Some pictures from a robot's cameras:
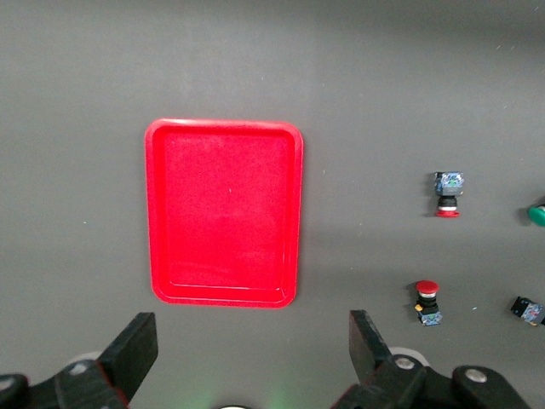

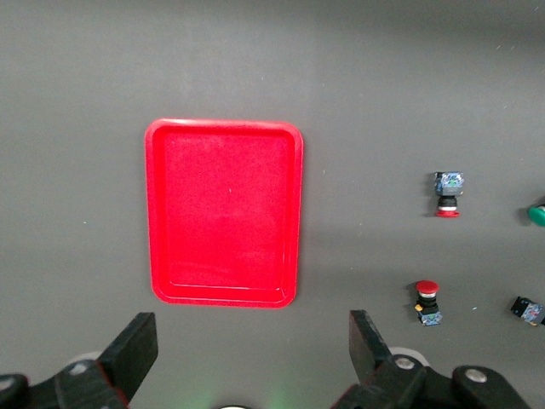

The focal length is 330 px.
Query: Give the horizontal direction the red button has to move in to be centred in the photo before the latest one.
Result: left
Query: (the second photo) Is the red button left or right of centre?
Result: right
